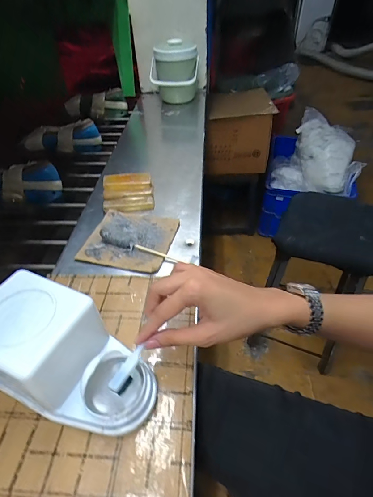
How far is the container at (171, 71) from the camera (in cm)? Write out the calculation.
Opposite edges: (174, 38), (173, 104)
Physical size ~ 21.5 cm
Apparent size = sqrt((174 - 173)**2 + (104 - 38)**2) = 66 px
Focal length ~ 300 px
Depth = focal length * physical size / apparent size = 300 * 21.5 / 66 = 97.7 cm
